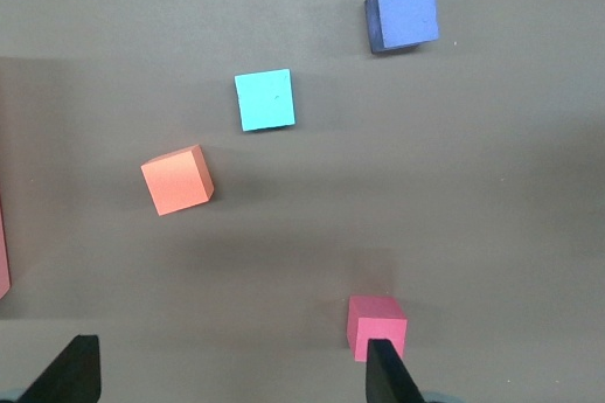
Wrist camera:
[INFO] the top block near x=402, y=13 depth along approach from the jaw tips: 32.0 cm
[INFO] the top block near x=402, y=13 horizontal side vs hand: Right
